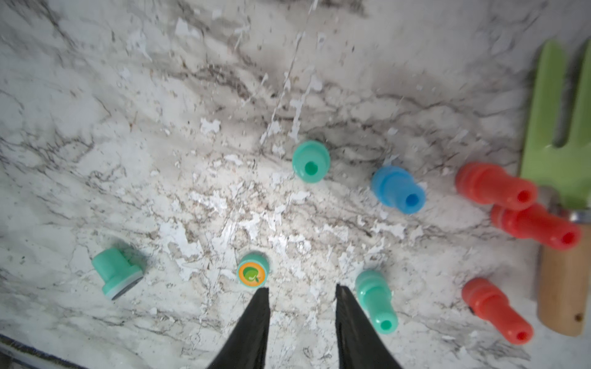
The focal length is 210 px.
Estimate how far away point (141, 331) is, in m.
0.200
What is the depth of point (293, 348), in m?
0.196
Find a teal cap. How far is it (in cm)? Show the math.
Location: (120, 274)
Edges: (101, 252), (128, 289)
Apparent size = sqrt((128 - 101)**2 + (289 - 252)**2) = 46 px
True size ~ 3.7 cm
Depth = focal length * true size / apparent size = 210 * 3.7 / 46 = 16.9 cm
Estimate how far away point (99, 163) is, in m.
0.162
